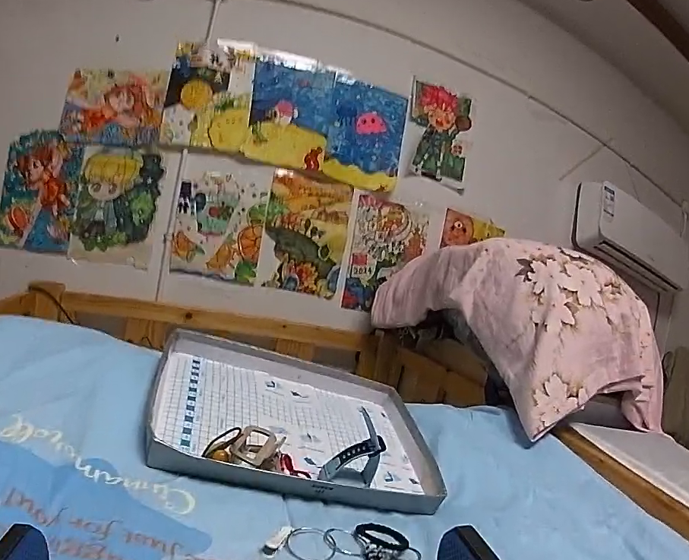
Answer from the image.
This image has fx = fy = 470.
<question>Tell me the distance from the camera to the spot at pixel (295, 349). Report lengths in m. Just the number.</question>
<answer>1.42</answer>
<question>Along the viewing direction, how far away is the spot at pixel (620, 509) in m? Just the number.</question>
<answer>0.50</answer>
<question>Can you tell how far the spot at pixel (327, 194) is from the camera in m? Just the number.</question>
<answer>1.47</answer>
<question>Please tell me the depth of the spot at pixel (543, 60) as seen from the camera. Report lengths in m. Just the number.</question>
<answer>1.72</answer>
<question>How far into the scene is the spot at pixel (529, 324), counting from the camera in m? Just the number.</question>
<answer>0.84</answer>
